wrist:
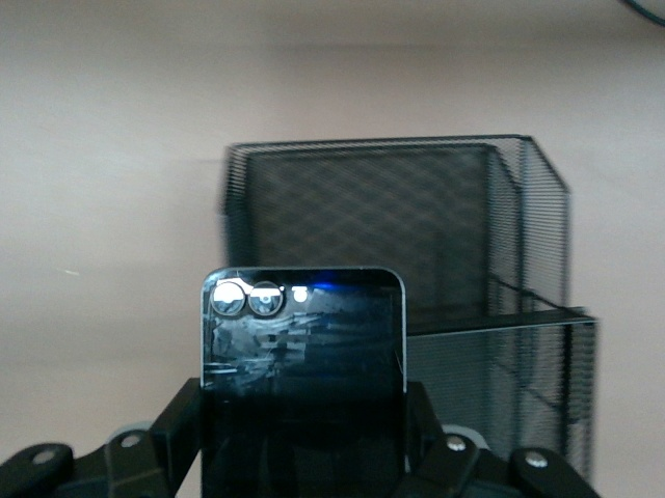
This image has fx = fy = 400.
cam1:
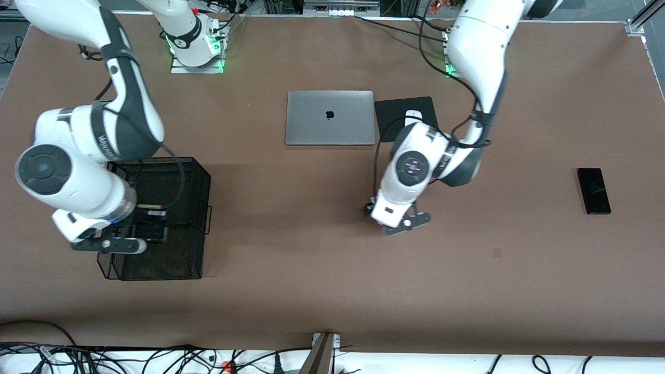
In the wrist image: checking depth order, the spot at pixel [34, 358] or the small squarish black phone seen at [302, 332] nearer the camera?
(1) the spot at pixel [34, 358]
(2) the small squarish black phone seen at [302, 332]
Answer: (2) the small squarish black phone seen at [302, 332]
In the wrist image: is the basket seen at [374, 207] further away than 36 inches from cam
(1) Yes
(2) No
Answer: (2) No
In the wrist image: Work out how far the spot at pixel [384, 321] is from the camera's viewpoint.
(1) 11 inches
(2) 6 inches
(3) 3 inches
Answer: (2) 6 inches
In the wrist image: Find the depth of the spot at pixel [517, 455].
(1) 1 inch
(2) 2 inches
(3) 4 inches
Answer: (3) 4 inches
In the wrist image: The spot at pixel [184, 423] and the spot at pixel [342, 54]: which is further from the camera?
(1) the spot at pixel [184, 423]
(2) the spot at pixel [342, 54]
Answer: (2) the spot at pixel [342, 54]
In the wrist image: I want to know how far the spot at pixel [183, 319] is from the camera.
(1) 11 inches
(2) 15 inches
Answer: (2) 15 inches
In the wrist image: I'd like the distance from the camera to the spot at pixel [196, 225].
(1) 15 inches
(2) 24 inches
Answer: (1) 15 inches
